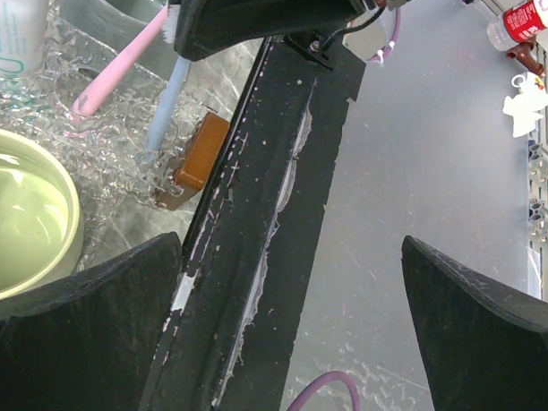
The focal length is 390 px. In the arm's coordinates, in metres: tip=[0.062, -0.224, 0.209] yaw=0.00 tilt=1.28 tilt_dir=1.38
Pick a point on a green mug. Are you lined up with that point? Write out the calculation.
Green mug: at (4, 213)
Going straight down, the gripper lands at: (165, 288)
Gap right in the image: about -0.115 m
Gap up in the image: about 0.042 m
Image right, in the arm's axes = (cos(yaw), sin(yaw)) = (cos(0.00), sin(0.00)) = (1.000, 0.000)
Image up, in the arm's axes = (-sin(yaw), cos(yaw)) = (0.000, 1.000)
Move = gap right * image right + gap up * image up = -0.115 * (1.000, 0.000) + 0.042 * (0.000, 1.000) = (-0.115, 0.042) m
Goal = tip + move = (0.062, -0.224) + (-0.115, 0.042) = (-0.053, -0.182) m
Length of the move = sqrt((-0.115)^2 + 0.042^2) = 0.122 m
Lined up (within 0.02 m)? 0.122 >= 0.02, so no
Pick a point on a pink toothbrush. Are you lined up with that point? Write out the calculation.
Pink toothbrush: at (91, 98)
Going straight down, the gripper lands at: (165, 288)
Gap right in the image: about -0.077 m
Gap up in the image: about 0.116 m
Image right, in the arm's axes = (cos(yaw), sin(yaw)) = (cos(0.00), sin(0.00)) = (1.000, 0.000)
Image up, in the arm's axes = (-sin(yaw), cos(yaw)) = (0.000, 1.000)
Move = gap right * image right + gap up * image up = -0.077 * (1.000, 0.000) + 0.116 * (0.000, 1.000) = (-0.077, 0.116) m
Goal = tip + move = (0.062, -0.224) + (-0.077, 0.116) = (-0.015, -0.108) m
Length of the move = sqrt((-0.077)^2 + 0.116^2) = 0.139 m
Lined up (within 0.02 m)? 0.139 >= 0.02, so no
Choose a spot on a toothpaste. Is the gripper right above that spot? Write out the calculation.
Toothpaste: at (4, 5)
Going straight down, the gripper lands at: (165, 288)
Gap right in the image: about -0.122 m
Gap up in the image: about 0.120 m
Image right, in the arm's axes = (cos(yaw), sin(yaw)) = (cos(0.00), sin(0.00)) = (1.000, 0.000)
Image up, in the arm's axes = (-sin(yaw), cos(yaw)) = (0.000, 1.000)
Move = gap right * image right + gap up * image up = -0.122 * (1.000, 0.000) + 0.120 * (0.000, 1.000) = (-0.122, 0.120) m
Goal = tip + move = (0.062, -0.224) + (-0.122, 0.120) = (-0.060, -0.104) m
Length of the move = sqrt((-0.122)^2 + 0.120^2) = 0.171 m
Lined up (within 0.02 m)? 0.171 >= 0.02, so no
